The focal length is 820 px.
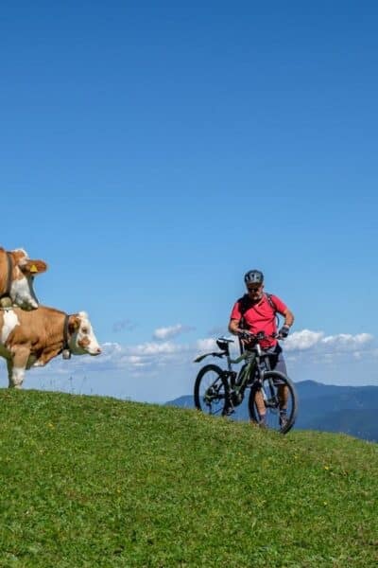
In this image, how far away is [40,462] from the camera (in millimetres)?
13242

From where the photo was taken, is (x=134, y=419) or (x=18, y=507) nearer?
(x=18, y=507)

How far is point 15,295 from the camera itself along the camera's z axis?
12.7 m

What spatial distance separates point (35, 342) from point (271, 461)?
8175mm

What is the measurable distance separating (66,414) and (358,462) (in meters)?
6.54

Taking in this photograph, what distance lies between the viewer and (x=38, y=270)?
42.0ft

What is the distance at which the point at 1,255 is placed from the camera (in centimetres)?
1263

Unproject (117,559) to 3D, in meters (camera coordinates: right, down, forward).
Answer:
(-0.89, 3.43, 10.16)

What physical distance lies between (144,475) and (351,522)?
3395 mm

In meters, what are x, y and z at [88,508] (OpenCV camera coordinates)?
(-1.43, 3.19, 11.59)

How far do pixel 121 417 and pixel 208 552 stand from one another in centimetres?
675

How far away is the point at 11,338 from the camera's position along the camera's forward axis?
20.6 metres

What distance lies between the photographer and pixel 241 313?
19.1 metres

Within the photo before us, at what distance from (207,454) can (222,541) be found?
14.0 feet

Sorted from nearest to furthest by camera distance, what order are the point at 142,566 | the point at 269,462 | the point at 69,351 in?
1. the point at 142,566
2. the point at 269,462
3. the point at 69,351

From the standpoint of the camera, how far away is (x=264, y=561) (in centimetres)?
1059

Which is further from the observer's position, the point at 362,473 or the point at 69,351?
the point at 69,351

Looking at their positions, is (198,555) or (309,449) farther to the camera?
(309,449)

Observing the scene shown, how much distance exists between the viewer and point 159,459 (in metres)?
14.5

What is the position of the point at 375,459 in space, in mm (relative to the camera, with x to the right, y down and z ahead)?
(4670, 4386, 20422)

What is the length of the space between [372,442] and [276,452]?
12.8m

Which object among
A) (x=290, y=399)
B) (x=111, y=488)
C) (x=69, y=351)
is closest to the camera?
(x=111, y=488)

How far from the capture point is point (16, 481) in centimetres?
1224
